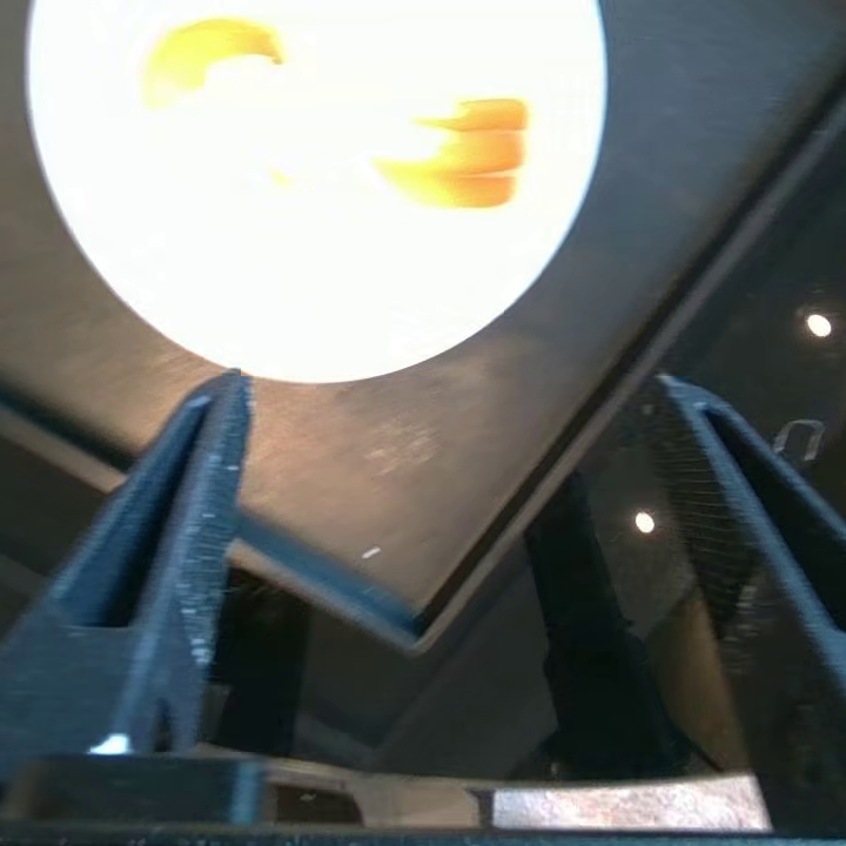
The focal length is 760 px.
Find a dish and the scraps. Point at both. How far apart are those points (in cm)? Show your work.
Dish: at (315, 175), depth: about 19.0 cm
Scraps: at (462, 152), depth: about 18.6 cm
Difference in the image plane: about 3.7 cm
Depth difference = 19.0 - 18.6 = 0.4 cm
Total distance = sqrt(difference in the image plane^2 + depth difference^2) = sqrt(3.7^2 + 0.4^2) = 3.7 cm
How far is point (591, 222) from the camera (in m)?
0.207
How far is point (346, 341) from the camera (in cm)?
18.6
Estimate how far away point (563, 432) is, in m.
0.231
